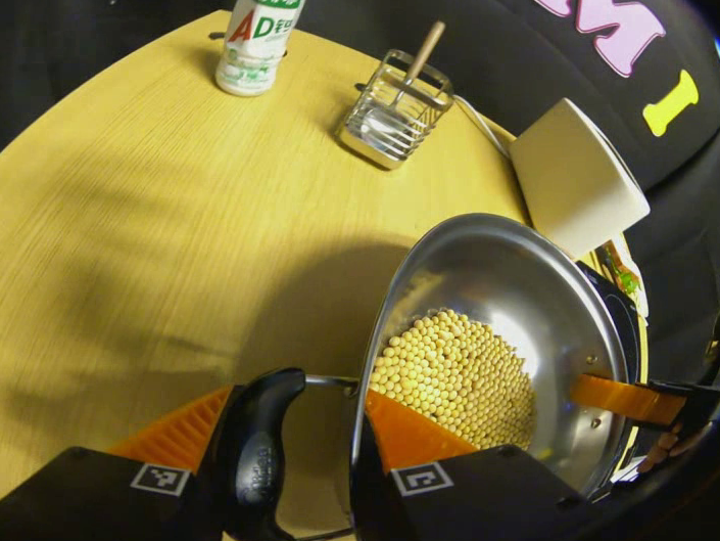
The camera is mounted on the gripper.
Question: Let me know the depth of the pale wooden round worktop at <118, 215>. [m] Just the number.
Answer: 0.172

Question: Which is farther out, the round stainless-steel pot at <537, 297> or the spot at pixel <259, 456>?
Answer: round stainless-steel pot at <537, 297>

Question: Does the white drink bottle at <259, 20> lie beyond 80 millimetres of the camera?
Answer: yes

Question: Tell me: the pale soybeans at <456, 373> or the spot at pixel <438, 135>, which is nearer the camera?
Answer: pale soybeans at <456, 373>

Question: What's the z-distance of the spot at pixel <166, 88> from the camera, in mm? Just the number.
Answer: 234

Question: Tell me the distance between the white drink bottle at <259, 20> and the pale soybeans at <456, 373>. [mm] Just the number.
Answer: 351

